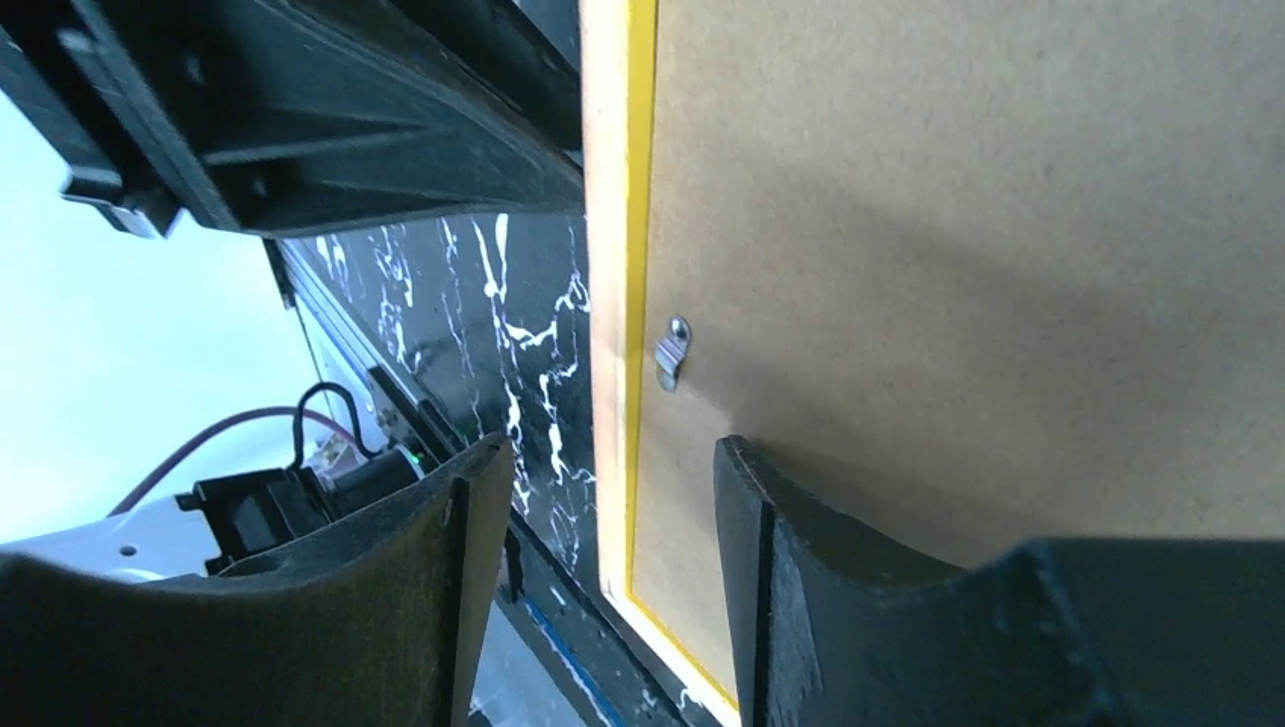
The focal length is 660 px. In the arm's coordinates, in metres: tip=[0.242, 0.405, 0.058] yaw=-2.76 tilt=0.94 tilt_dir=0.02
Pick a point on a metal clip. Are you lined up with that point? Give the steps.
Metal clip: pixel (672, 349)
Going straight down, the gripper lands at: (688, 407)
Gap right in the image ≈ -0.007 m
Gap up in the image ≈ 0.015 m
Image right, in the arm's axes = (cos(yaw), sin(yaw)) = (cos(-2.76), sin(-2.76)) = (-0.928, -0.372)
Image up, in the arm's axes = (-sin(yaw), cos(yaw)) = (0.372, -0.928)
Move = gap right · image right + gap up · image up = -0.007 · (-0.928, -0.372) + 0.015 · (0.372, -0.928) = (0.012, -0.011) m
Target = tip + move = (0.242, 0.405) + (0.012, -0.011) = (0.254, 0.394) m
Distance to move = √(0.012² + (-0.011)²) = 0.016 m
Lined up (within 0.02 m)? 0.016 < 0.02, so yes
